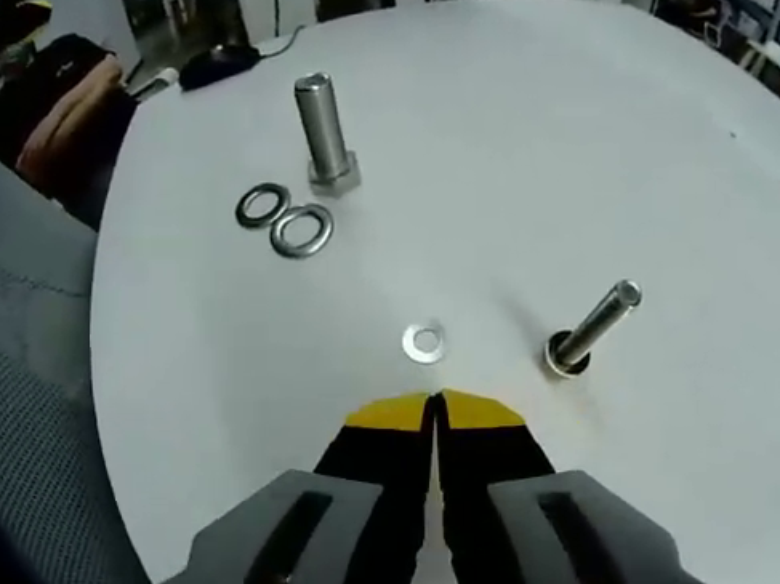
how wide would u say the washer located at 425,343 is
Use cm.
1.8 centimeters
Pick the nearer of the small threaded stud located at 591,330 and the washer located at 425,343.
the small threaded stud
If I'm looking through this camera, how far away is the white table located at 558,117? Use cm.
24.1 centimeters
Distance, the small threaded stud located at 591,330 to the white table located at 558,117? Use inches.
7.9 inches
